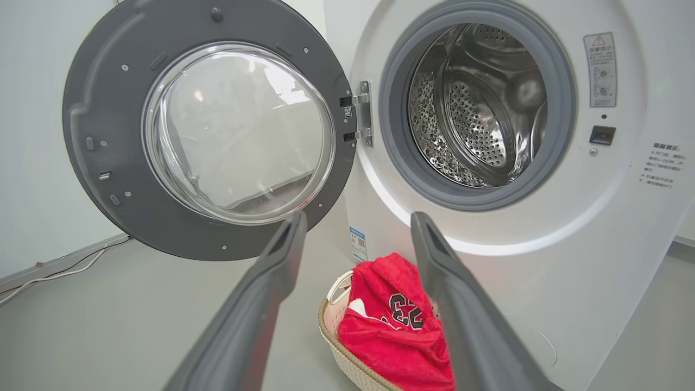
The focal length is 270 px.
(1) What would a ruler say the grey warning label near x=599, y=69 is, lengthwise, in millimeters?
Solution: close to 82 millimeters
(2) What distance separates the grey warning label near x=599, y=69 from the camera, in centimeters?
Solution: 29.4 centimeters, roughly.
